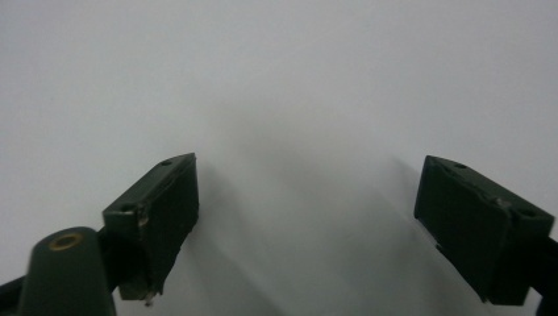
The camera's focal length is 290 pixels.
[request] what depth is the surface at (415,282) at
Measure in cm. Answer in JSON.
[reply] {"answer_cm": 10.0}
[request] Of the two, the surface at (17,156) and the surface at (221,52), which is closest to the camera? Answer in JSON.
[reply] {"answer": "surface at (17,156)"}
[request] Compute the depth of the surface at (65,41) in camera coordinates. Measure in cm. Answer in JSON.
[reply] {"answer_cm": 14.3}
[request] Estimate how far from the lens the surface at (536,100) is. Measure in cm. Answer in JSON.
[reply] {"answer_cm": 14.5}
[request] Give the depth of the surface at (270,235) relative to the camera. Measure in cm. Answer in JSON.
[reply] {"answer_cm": 10.4}
